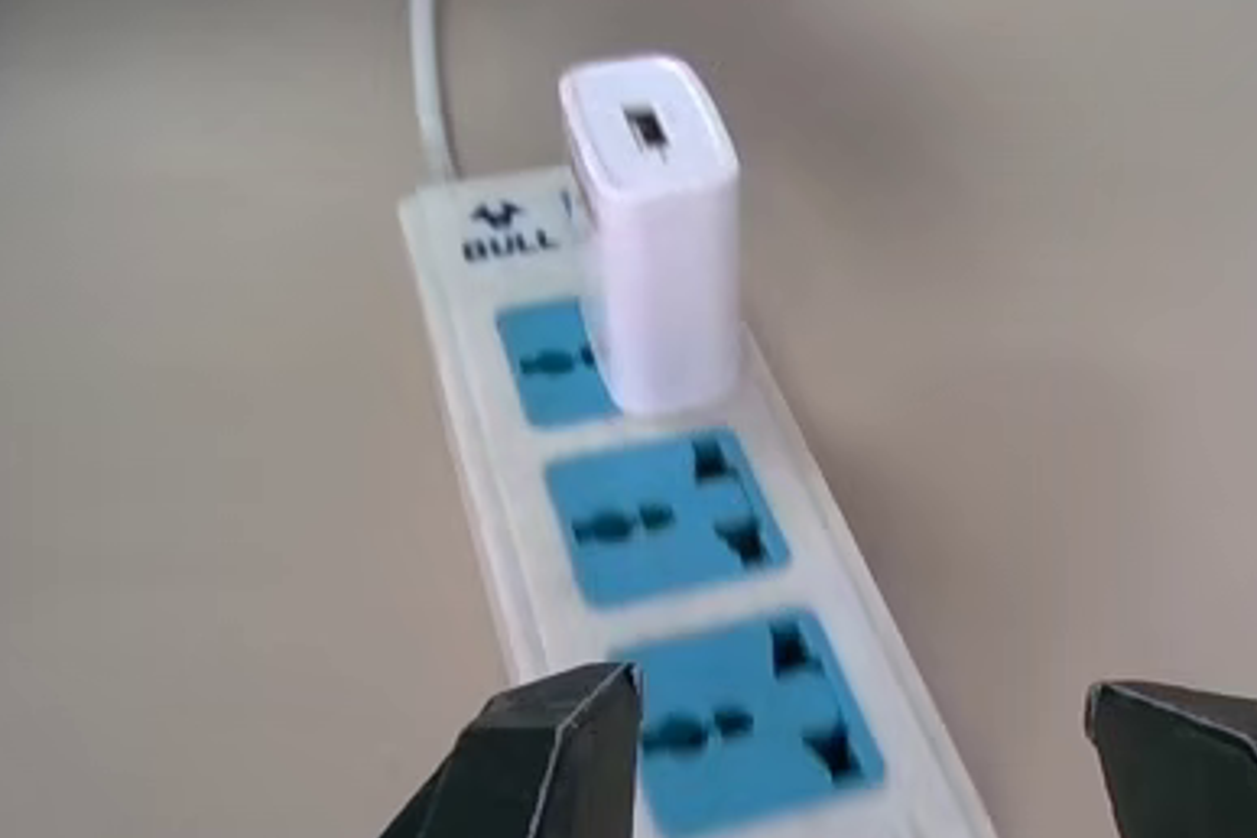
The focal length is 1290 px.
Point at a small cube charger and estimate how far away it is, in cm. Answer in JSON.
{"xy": [654, 157], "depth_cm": 19.6}
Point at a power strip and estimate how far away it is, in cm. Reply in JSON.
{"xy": [813, 826], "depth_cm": 17.0}
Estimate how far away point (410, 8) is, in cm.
37.9
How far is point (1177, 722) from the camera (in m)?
0.088
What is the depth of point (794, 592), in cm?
19.6
